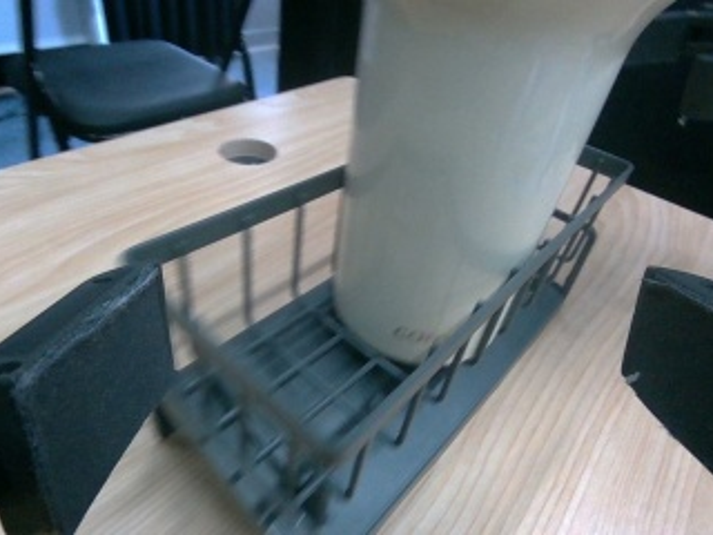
### the depth at the tumbler at (460, 168)? Roughly is fine.
Maybe 0.15 m.

### In terms of distance from the camera, by what margin does the spot at (306, 32) exceed the spot at (25, 255)? Roughly is fine.
The gap is 0.96 m.

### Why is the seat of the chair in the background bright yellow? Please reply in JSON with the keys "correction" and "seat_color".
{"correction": "The chair's seat is not bright yellow; it is dark.", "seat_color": "black"}

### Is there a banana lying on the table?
No, there is no banana on the table.

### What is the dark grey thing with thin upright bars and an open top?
A wire basket or caddy

### How far does the spot at (308, 342) lie from the point of view of this shot? Roughly is fine.
0.21 m or so.

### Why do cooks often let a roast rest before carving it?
Resting helps the meat hold on to its juices when it is cut.

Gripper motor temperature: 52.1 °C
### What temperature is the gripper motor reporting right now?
The gripper motor is reporting 52.1 °C.

